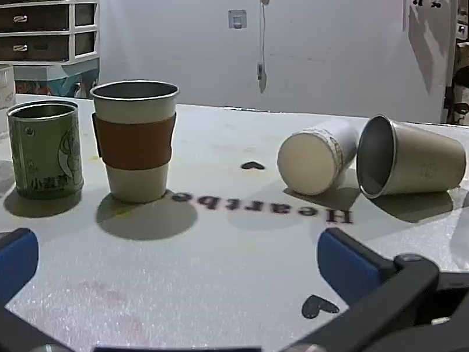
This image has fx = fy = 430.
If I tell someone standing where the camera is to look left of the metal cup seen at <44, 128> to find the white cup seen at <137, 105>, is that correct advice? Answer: No.
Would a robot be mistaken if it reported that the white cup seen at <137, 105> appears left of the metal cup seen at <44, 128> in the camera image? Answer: Yes.
